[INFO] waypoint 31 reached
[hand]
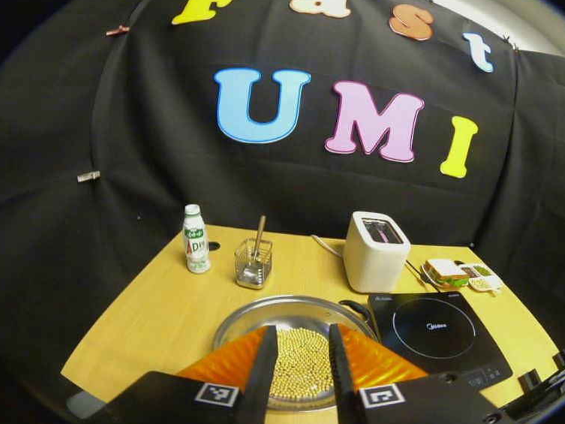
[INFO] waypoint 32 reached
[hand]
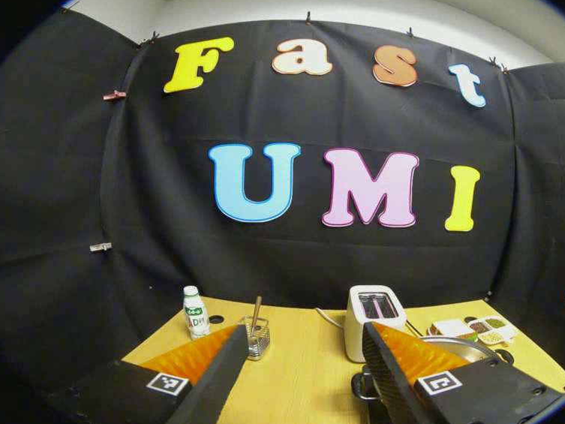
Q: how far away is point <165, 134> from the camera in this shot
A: ~88.2 cm
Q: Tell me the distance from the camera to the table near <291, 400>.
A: ~36.0 cm
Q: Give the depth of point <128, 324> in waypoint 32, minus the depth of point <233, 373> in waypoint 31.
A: 74.8 cm
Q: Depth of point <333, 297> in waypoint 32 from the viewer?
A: ~87.2 cm
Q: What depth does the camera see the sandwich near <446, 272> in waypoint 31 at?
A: ~54.7 cm
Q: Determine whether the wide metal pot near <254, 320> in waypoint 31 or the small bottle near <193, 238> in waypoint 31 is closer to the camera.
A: The wide metal pot
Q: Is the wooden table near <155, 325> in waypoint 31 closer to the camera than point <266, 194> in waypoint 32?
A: Yes
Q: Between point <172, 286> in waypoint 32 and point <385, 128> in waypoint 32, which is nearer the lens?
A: Point <385, 128> in waypoint 32
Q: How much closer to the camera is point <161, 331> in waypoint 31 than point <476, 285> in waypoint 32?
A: 38.1 cm
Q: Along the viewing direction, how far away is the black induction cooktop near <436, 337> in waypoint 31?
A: ~33.1 cm
